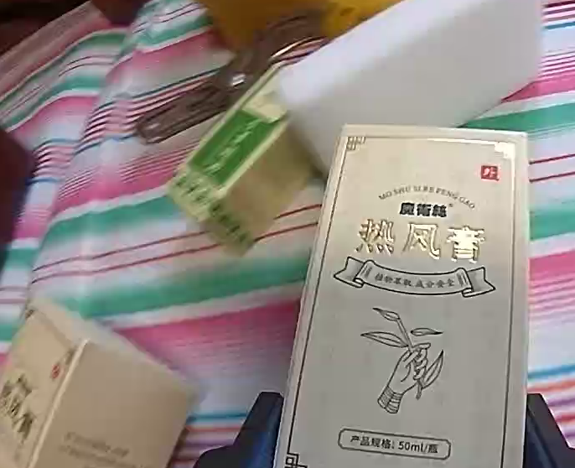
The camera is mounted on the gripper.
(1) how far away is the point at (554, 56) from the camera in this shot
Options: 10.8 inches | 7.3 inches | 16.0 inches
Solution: 7.3 inches
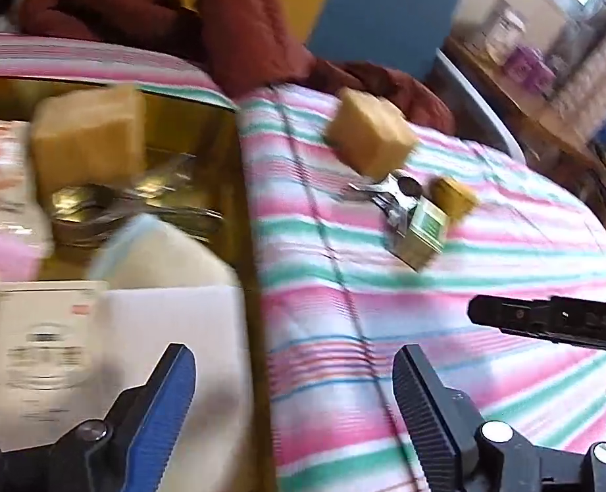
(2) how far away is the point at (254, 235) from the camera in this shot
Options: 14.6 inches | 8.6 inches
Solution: 8.6 inches
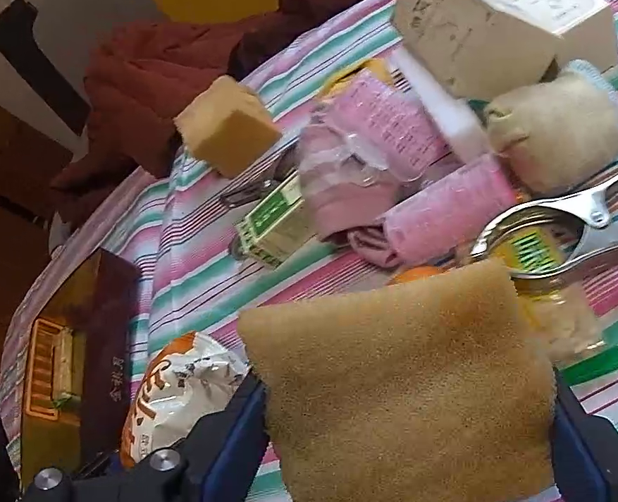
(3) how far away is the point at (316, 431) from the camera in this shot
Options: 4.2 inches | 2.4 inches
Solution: 4.2 inches
